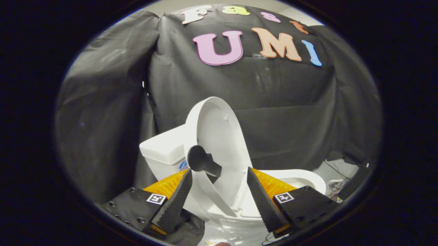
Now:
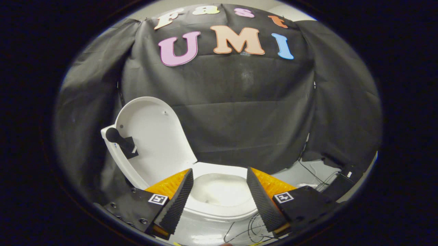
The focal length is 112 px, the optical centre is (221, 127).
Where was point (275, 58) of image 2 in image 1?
[309, 65]
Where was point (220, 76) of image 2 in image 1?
[267, 80]
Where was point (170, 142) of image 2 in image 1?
[231, 152]
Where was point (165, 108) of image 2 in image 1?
[225, 113]
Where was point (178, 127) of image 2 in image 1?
[239, 134]
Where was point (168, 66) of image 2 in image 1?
[210, 65]
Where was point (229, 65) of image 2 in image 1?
[274, 69]
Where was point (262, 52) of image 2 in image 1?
[300, 58]
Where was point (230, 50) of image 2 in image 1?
[275, 54]
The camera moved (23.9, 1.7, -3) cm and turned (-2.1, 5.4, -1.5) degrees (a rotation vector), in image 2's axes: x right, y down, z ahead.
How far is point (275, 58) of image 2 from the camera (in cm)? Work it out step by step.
Same point in image 1: (309, 65)
Lens distortion: too large to triangulate
Estimated depth: about 57.6 cm
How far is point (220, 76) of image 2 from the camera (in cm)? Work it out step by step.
Same point in image 1: (267, 80)
Lens distortion: too large to triangulate
Estimated depth: about 63.0 cm
